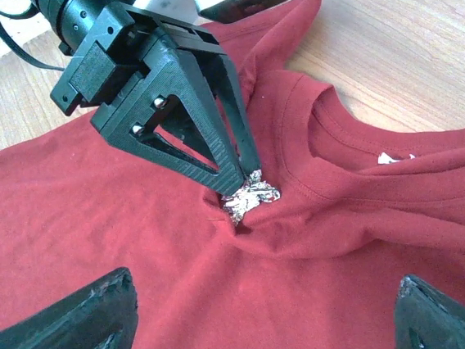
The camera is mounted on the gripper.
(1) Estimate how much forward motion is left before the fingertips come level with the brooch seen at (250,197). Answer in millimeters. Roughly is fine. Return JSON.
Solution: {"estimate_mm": 104}
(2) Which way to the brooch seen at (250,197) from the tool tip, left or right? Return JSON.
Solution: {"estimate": "left"}
